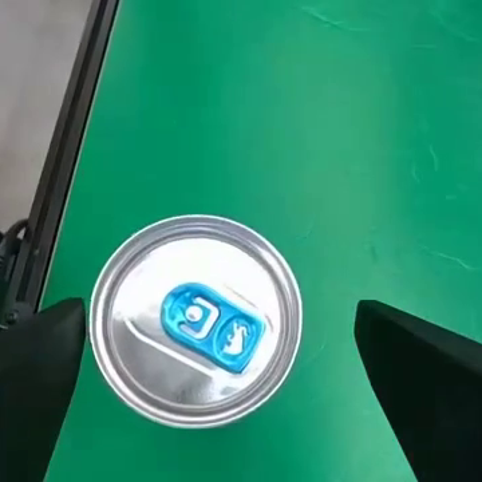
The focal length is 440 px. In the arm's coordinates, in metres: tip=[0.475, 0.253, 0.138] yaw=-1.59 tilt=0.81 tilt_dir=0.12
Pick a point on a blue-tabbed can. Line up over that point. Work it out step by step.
Blue-tabbed can: at (197, 322)
Where the gripper would land: (224, 316)
Gap right in the picture ≈ -0.006 m
Gap up in the picture ≈ -0.003 m
Picture right, in the arm's axes = (cos(yaw), sin(yaw)) = (cos(-1.59), sin(-1.59)) = (-0.019, -1.000)
Picture up, in the arm's axes = (-sin(yaw), cos(yaw)) = (1.000, -0.019)
Move = gap right * picture right + gap up * picture up = -0.006 * (-0.019, -1.000) + (-0.003) * (1.000, -0.019) = (-0.003, 0.006) m
New position = tip + move = (0.475, 0.253) + (-0.003, 0.006) = (0.472, 0.259) m
Length of the move = sqrt((-0.003)^2 + 0.006^2) = 0.007 m
Lined up to begin with (within 0.02 m)? 0.007 < 0.02, so yes
